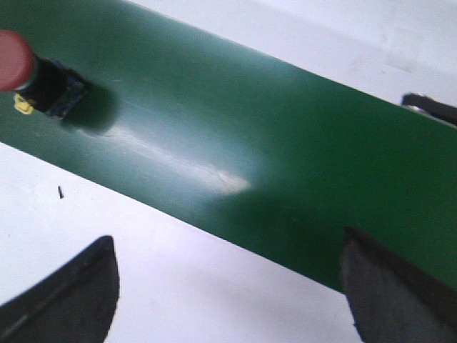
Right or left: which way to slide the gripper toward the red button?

left

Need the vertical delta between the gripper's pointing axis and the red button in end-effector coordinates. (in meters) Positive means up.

0.057

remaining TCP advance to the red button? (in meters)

0.124

